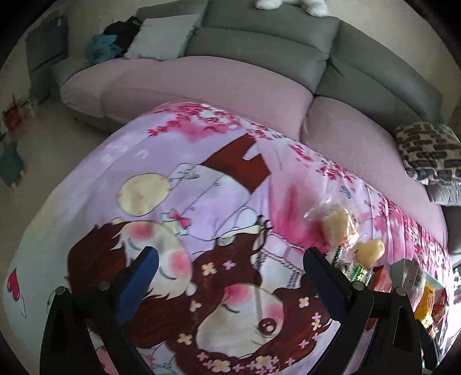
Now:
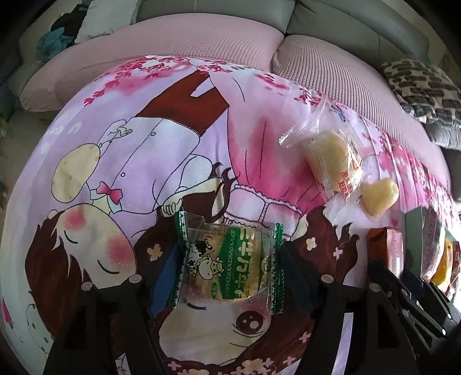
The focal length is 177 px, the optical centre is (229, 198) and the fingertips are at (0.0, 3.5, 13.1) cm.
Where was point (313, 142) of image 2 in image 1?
[326, 217]
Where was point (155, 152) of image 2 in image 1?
[218, 199]
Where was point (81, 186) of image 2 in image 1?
[153, 207]
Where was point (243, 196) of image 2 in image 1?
[275, 239]
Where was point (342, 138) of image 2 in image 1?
[346, 214]
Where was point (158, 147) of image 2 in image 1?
[220, 196]
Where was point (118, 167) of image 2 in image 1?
[188, 202]
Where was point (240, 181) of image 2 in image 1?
[274, 230]
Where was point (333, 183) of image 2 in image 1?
[337, 244]
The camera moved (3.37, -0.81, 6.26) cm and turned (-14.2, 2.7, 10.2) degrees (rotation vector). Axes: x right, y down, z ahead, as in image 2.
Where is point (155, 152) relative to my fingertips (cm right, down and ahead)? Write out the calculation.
Match in image 1: (218, 199)
Lens distortion: too large to triangulate
Depth ≈ 13.0 cm
Right of the camera ≈ -6.0 cm
Down from the camera ≈ -3.7 cm
Offset = (right, down, depth) − fingertips = (-6.0, -3.7, 13.0) − (0.0, 3.5, 13.1) = (-6.0, -7.2, -0.1) cm
Between the fingers? no
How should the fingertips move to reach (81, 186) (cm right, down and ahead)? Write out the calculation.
Match in image 1: (153, 207)
Lens distortion: too large to triangulate
Depth ≈ 11.3 cm
Right of the camera ≈ -12.8 cm
Down from the camera ≈ -1.0 cm
Offset = (right, down, depth) − fingertips = (-12.8, -1.0, 11.3) − (0.0, 3.5, 13.1) = (-12.8, -4.5, -1.8) cm
Between the fingers? no
